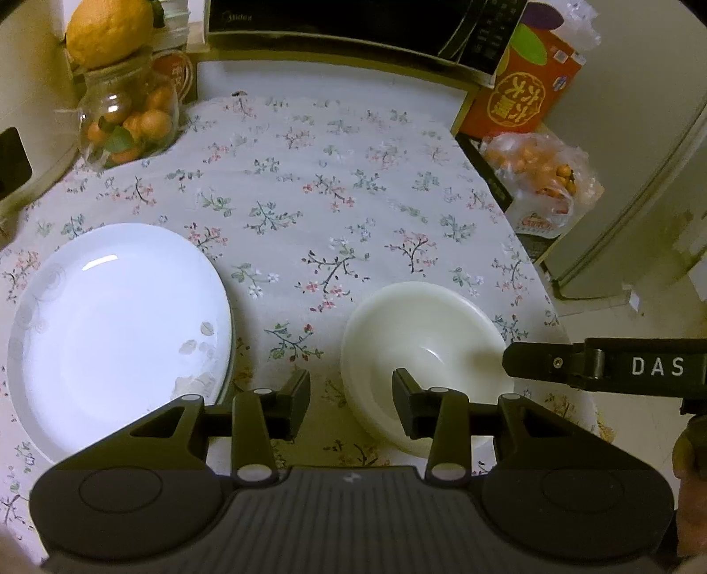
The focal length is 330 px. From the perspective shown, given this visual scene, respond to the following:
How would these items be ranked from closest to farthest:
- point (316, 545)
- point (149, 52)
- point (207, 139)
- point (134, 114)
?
1. point (316, 545)
2. point (149, 52)
3. point (134, 114)
4. point (207, 139)

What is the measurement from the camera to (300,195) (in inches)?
12.54

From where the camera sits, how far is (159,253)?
0.201m

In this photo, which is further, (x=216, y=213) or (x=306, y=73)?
(x=306, y=73)

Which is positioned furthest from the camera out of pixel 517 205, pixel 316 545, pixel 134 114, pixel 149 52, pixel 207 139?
pixel 517 205

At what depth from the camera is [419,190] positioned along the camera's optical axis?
37.4cm

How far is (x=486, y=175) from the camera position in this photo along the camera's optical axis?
649 mm

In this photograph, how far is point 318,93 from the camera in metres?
0.450

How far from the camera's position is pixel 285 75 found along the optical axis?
0.414 meters

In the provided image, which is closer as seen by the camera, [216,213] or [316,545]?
[316,545]

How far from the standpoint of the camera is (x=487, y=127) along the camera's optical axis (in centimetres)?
67.3

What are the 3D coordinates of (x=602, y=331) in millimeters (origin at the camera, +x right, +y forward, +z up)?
(789, 800, -101)

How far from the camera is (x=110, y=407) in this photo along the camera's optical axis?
159 millimetres

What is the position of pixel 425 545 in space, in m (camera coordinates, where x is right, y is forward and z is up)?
(0.012, 0.040, -0.039)

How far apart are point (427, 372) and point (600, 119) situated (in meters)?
0.786

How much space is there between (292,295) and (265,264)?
0.037m

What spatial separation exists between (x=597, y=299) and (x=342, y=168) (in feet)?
3.242

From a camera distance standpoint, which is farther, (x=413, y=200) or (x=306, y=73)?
(x=306, y=73)

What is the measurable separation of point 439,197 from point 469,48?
0.270 m

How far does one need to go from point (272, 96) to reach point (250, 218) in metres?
0.293

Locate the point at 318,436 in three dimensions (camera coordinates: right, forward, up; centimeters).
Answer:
(-2.1, 20.3, -9.0)

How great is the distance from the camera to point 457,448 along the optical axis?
0.067m

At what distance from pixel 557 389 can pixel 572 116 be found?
0.740 metres
